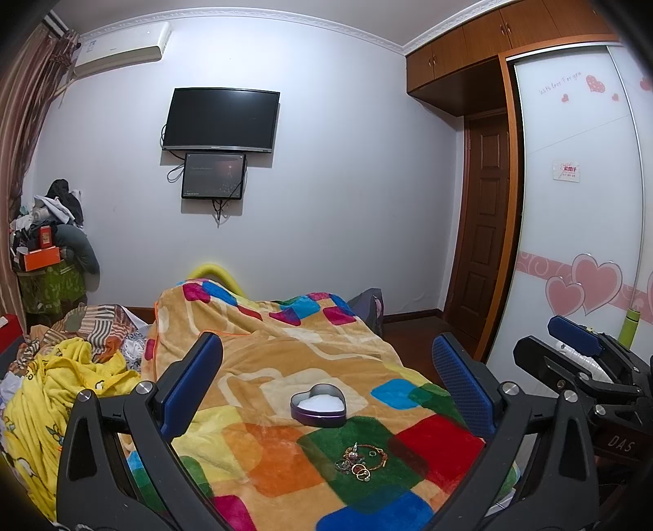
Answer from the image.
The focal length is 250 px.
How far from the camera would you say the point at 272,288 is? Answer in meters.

1.743 m.

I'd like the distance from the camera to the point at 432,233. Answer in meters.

2.147 m.

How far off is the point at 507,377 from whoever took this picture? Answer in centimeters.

99.9 cm.

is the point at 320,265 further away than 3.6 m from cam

No.

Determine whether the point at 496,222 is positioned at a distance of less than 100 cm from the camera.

No.

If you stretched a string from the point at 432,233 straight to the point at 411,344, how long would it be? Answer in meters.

1.015 m.

